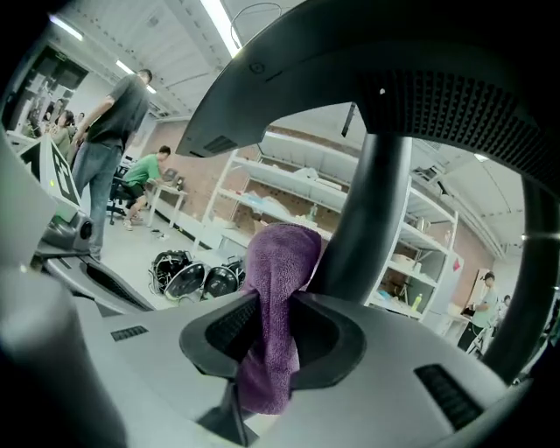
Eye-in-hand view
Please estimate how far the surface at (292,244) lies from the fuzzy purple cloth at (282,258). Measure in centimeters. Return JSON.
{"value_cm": 1.6}
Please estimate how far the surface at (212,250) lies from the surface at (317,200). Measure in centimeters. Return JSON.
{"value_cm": 168.0}
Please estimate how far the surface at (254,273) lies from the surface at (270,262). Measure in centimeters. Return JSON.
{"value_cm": 1.7}
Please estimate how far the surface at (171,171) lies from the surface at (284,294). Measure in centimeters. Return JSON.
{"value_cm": 299.5}
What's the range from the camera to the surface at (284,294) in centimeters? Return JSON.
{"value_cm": 9.3}
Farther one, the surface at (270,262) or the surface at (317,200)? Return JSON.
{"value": "surface at (317,200)"}
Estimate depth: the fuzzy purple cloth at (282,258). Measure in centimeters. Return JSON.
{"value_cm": 10.6}
